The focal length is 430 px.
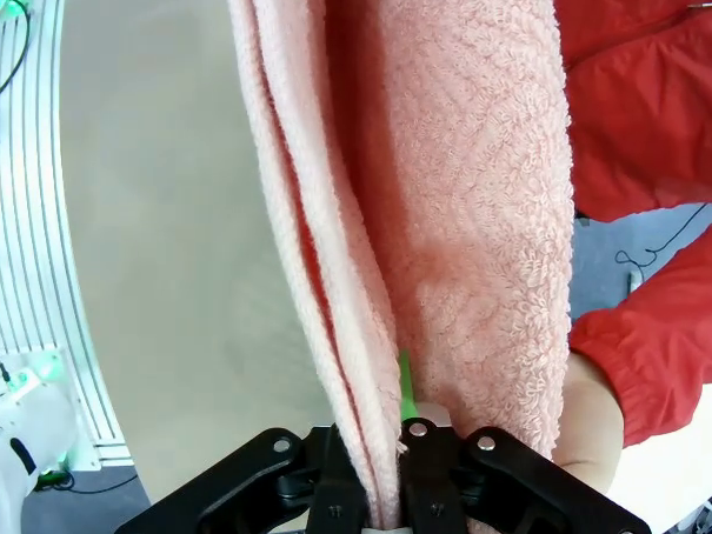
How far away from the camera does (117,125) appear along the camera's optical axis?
43.5 cm

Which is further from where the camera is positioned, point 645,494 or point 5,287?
point 645,494

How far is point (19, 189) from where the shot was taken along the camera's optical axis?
0.538m

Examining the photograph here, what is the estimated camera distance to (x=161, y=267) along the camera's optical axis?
47.4 centimetres

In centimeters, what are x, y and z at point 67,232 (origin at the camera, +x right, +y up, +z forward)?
(-46.0, 5.6, 56.8)

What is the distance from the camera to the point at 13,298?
0.558 metres

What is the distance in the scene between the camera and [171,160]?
0.456 metres

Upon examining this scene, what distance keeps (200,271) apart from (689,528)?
393.1 cm

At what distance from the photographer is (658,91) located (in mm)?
306

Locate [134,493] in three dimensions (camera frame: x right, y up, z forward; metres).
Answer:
(-0.927, -0.939, 1.426)

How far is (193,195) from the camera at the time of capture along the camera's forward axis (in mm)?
468

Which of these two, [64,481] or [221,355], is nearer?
[221,355]

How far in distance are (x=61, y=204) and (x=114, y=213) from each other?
21.2 cm

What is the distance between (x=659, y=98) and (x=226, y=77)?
46.8 cm

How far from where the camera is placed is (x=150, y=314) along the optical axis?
0.479 m

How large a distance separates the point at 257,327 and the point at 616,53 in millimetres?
512

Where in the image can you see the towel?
(446, 214)

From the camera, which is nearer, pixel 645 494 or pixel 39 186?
pixel 39 186
